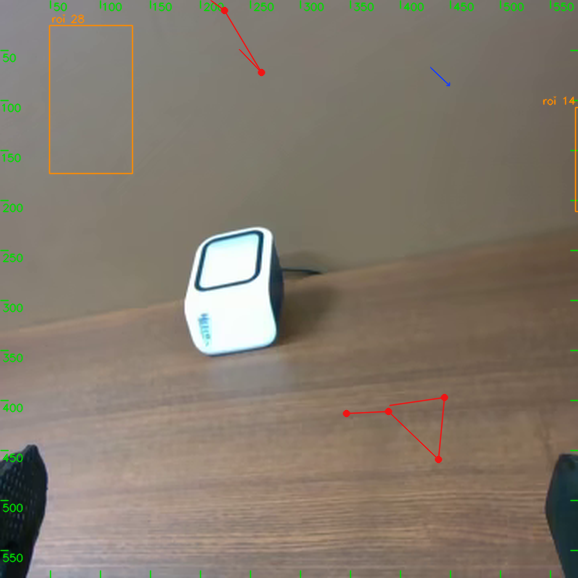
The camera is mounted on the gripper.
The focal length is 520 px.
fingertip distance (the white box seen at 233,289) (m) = 0.419
